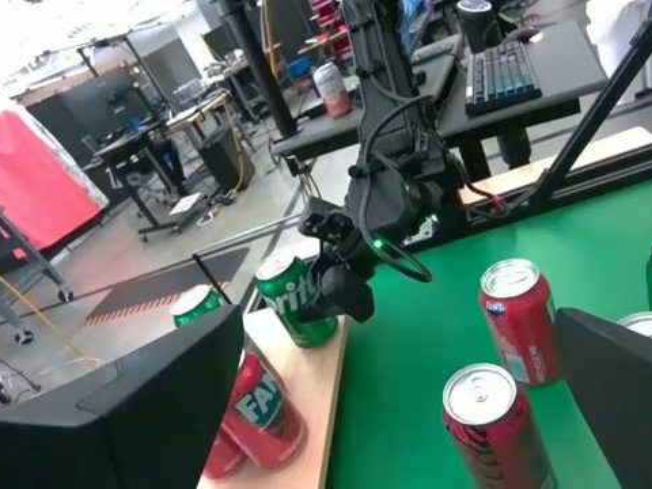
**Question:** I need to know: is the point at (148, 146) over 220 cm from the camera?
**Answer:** Yes.

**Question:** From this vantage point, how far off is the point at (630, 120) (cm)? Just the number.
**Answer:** 236.9

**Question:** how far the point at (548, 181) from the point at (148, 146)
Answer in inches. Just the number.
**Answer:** 168.3

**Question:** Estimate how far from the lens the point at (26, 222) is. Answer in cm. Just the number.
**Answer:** 502.2

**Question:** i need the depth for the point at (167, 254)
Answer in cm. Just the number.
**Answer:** 394.1

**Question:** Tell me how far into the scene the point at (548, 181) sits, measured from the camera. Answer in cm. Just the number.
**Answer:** 63.8

